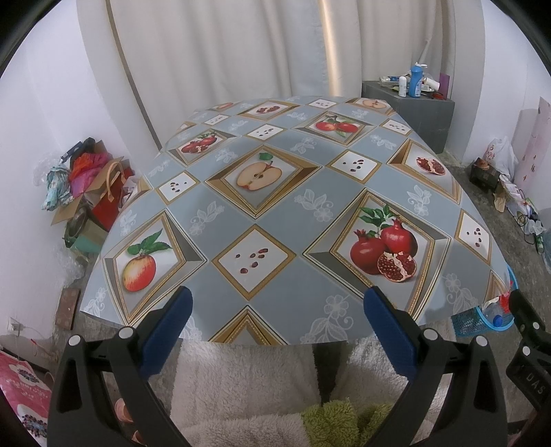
What distance is there between the surface at [325, 102] and the surface at [376, 369], in inches? Tell me briefly.
Around 22.3 inches, point to point.
Looking at this photo, what's the depth of the table located at [276, 272], in inches? Answer in a sentence. It may not be in the frame, in which case answer not visible.
It's 8.0 inches away.
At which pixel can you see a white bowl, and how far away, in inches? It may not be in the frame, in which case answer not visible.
not visible
Let me know the depth of the surface at [413, 166]. (Unit: inches) Tell me briefly.
10.7 inches or so.
